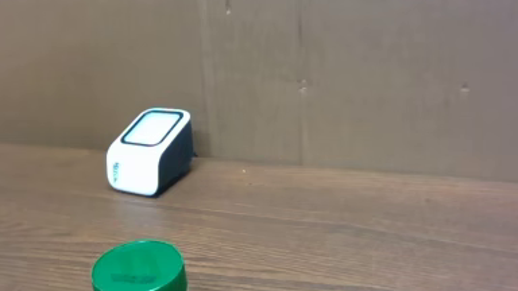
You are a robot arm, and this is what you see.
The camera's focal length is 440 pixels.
Relative to the green-lidded jar, is steering to the left a move away from or toward it?
=> toward
Would someone who claims the green-lidded jar lies left of the image centre be mistaken?
=> no
